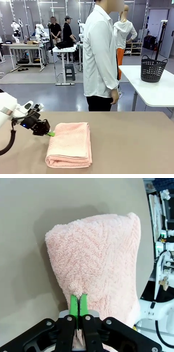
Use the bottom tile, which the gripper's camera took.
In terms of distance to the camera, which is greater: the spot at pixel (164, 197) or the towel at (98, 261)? the spot at pixel (164, 197)
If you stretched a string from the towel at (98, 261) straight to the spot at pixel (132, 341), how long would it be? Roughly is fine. about 10 centimetres
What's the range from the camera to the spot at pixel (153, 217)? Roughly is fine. about 135 centimetres
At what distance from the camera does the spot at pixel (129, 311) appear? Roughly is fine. about 22 centimetres
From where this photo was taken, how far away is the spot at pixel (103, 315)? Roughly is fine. about 17 centimetres
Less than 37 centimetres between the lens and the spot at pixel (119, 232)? yes
